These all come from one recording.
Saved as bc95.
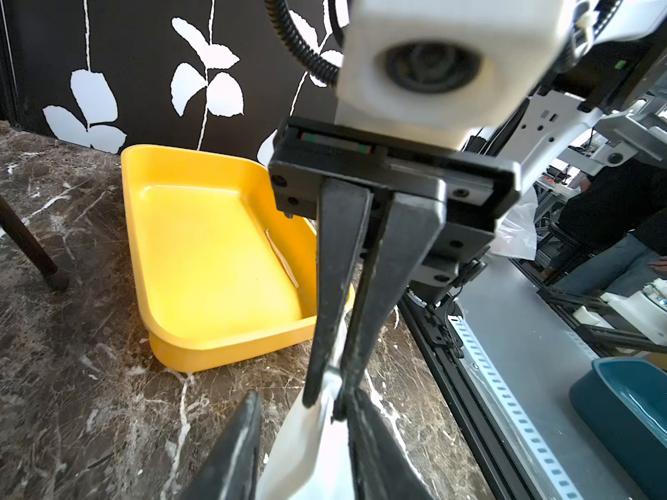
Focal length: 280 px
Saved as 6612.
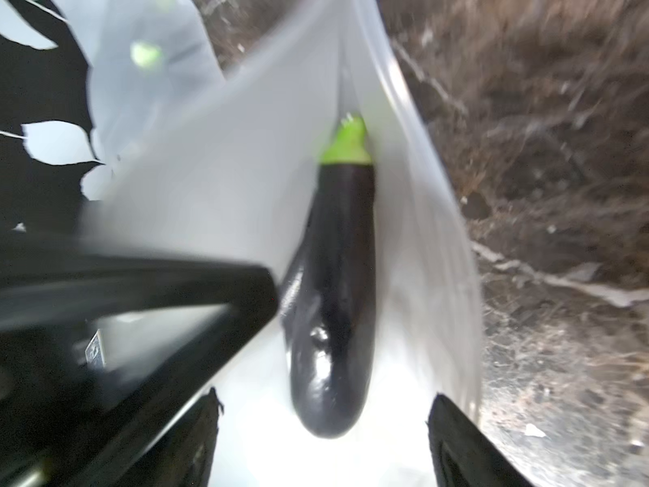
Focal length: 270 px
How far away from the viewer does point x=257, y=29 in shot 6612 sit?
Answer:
The range from the camera to point x=257, y=29 in shot 6612 is 28.9 cm.
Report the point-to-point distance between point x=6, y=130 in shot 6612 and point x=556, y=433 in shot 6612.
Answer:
distance from point x=6, y=130 in shot 6612 to point x=556, y=433 in shot 6612 is roughly 73.1 cm
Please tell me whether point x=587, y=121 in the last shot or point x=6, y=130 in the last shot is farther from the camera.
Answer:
Between point x=587, y=121 in the last shot and point x=6, y=130 in the last shot, the more distant from the lens is point x=6, y=130 in the last shot.
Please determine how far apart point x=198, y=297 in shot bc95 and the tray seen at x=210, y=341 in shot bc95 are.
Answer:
Straight-line distance, point x=198, y=297 in shot bc95 to the tray seen at x=210, y=341 in shot bc95: 12.5 cm.
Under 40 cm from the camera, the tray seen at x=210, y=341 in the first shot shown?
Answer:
yes
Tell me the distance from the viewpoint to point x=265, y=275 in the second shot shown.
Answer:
Point x=265, y=275 in the second shot shown appears at a camera distance of 8.7 cm.
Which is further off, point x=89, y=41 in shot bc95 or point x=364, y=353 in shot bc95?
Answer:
When point x=89, y=41 in shot bc95 and point x=364, y=353 in shot bc95 are compared by camera distance, the farther is point x=89, y=41 in shot bc95.
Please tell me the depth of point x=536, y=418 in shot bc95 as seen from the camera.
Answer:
From where the picture was taken, point x=536, y=418 in shot bc95 is about 45.8 cm away.
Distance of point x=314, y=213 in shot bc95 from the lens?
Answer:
From the lens, point x=314, y=213 in shot bc95 is about 12.4 cm away.
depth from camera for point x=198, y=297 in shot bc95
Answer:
The image puts point x=198, y=297 in shot bc95 at a depth of 33.9 cm.
